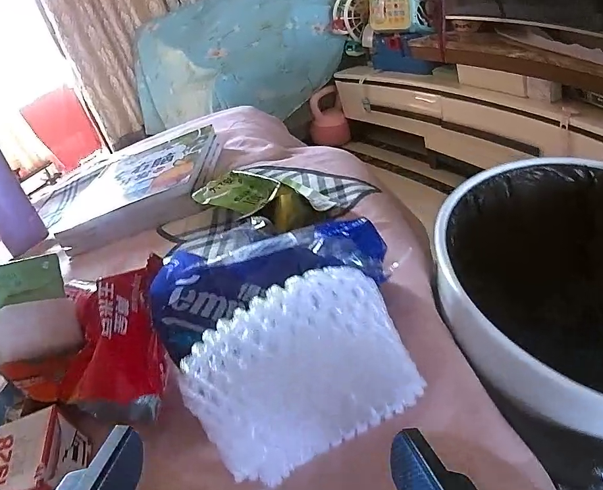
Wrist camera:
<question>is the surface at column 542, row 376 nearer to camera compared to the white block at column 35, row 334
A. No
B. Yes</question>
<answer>B</answer>
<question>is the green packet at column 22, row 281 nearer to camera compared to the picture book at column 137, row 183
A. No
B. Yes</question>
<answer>B</answer>
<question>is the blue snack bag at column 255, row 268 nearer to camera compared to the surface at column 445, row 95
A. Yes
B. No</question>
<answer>A</answer>
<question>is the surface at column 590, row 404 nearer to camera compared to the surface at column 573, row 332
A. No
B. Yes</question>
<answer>B</answer>
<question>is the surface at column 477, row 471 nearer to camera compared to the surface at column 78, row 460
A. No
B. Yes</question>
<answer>B</answer>
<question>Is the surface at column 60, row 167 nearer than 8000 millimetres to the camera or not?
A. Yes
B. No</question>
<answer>A</answer>
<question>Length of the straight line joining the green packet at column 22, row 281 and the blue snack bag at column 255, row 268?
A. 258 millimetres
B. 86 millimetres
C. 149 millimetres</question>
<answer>C</answer>
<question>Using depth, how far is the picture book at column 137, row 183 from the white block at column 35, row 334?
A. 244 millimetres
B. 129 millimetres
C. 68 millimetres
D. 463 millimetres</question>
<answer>A</answer>
